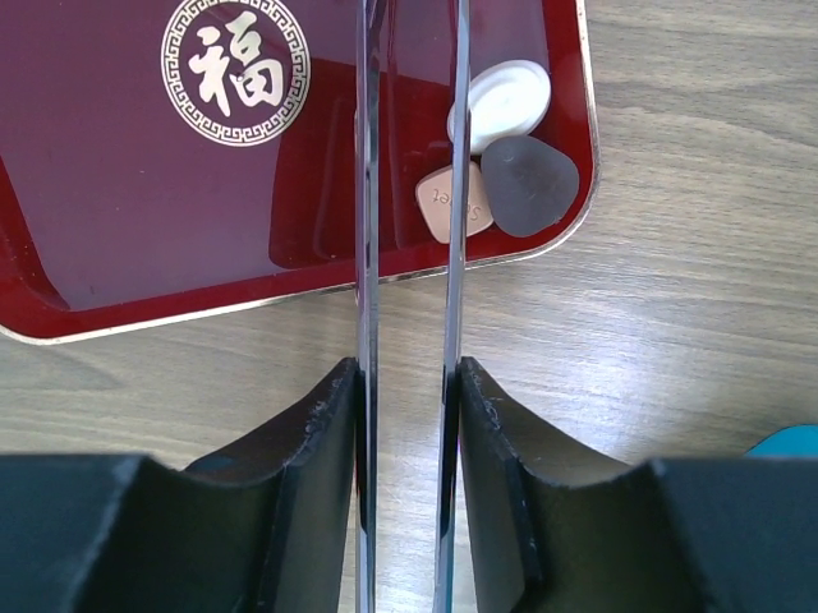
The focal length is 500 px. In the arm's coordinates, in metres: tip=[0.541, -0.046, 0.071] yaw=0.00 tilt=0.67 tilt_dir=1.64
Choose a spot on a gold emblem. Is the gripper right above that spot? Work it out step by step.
Gold emblem: at (234, 54)
Spot straight below the gripper: (416, 325)
Offset right in the image ≈ -0.064 m
Offset up in the image ≈ 0.102 m
Image right, in the arm's axes = (cos(yaw), sin(yaw)) = (cos(0.00), sin(0.00)) = (1.000, 0.000)
Image up, in the arm's axes = (-sin(yaw), cos(yaw)) = (0.000, 1.000)
Move = offset right * image right + offset up * image up = -0.064 * (1.000, 0.000) + 0.102 * (0.000, 1.000) = (-0.064, 0.102) m
Target = tip + move = (0.541, -0.046) + (-0.064, 0.102) = (0.477, 0.056) m
Length of the move = sqrt((-0.064)^2 + 0.102^2) = 0.120 m
Lined up (within 0.02 m)? 0.120 >= 0.02, so no
